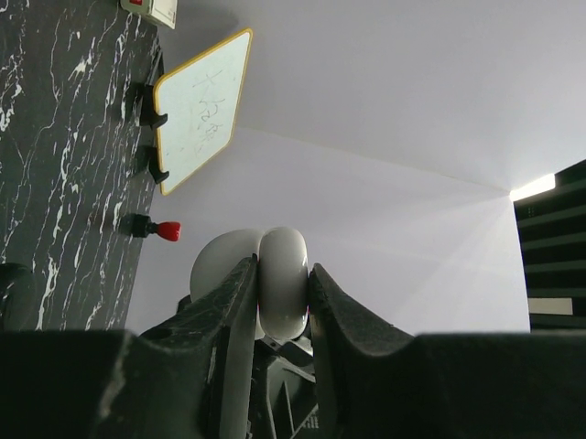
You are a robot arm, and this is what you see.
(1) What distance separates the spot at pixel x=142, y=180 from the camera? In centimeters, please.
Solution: Roughly 62.0 cm.
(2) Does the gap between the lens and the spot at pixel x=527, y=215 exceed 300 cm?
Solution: no
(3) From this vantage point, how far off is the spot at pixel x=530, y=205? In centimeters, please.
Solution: The depth is 232.6 cm.
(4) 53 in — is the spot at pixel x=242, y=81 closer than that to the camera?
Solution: yes
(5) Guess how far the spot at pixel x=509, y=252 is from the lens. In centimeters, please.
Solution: 95.1 cm.
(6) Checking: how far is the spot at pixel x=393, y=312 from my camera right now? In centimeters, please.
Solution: Estimated at 83.3 cm.
